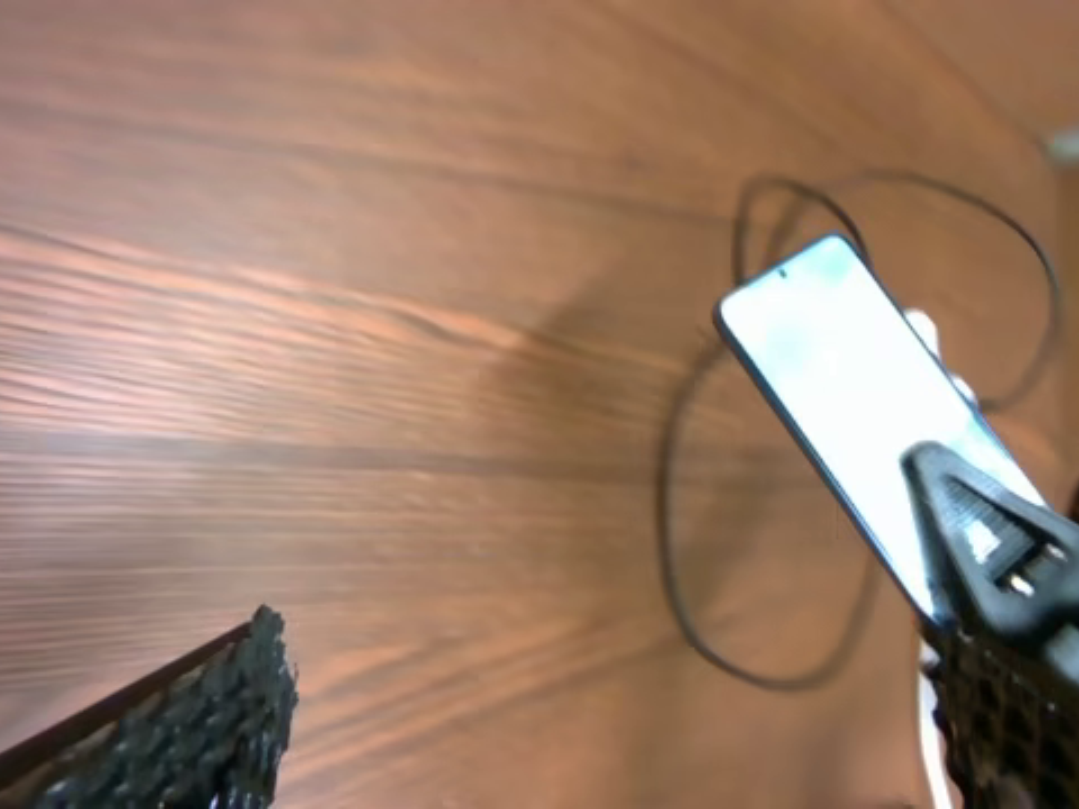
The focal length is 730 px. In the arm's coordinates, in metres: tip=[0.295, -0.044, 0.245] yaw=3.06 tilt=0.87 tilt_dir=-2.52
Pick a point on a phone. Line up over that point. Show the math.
Phone: at (864, 396)
Spot straight below the gripper: (182, 518)
Gap right in the picture ≈ 0.213 m
Gap up in the picture ≈ 0.053 m
Picture right, in the arm's axes = (cos(yaw), sin(yaw)) = (cos(3.06), sin(3.06)) = (-0.997, 0.082)
Picture up, in the arm's axes = (-sin(yaw), cos(yaw)) = (-0.082, -0.997)
Move = gap right * picture right + gap up * picture up = 0.213 * (-0.997, 0.082) + 0.053 * (-0.082, -0.997) = (-0.217, -0.035) m
Goal = tip + move = (0.295, -0.044) + (-0.217, -0.035) = (0.078, -0.079) m
Distance to move = sqrt((-0.217)^2 + (-0.035)^2) = 0.220 m
Lined up before the move (within 0.02 m)? 0.220 >= 0.02, so no
